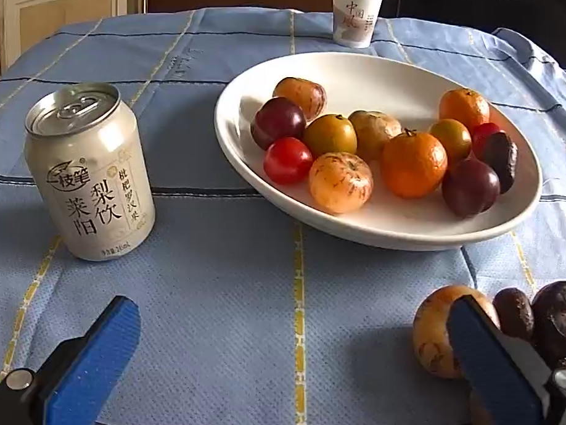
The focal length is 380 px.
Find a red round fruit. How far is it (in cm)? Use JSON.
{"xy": [279, 118], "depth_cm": 25.6}
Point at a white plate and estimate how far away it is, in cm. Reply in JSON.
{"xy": [358, 82], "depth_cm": 36.8}
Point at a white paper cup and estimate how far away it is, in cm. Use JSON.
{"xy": [354, 1], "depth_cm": 44.0}
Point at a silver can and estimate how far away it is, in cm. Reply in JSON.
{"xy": [84, 154], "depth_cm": 15.8}
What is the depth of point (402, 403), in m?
0.158
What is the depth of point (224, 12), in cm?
55.3
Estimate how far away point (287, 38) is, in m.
0.494
